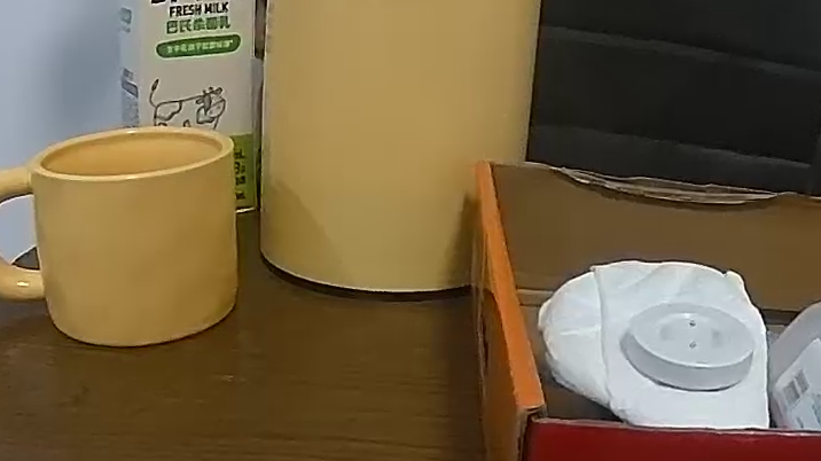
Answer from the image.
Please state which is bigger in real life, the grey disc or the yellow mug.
The yellow mug.

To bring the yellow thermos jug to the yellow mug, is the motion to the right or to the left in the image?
Left.

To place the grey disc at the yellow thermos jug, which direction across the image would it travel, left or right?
Left.

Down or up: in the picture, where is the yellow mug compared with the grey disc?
Up.

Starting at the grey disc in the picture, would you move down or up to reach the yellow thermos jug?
Up.

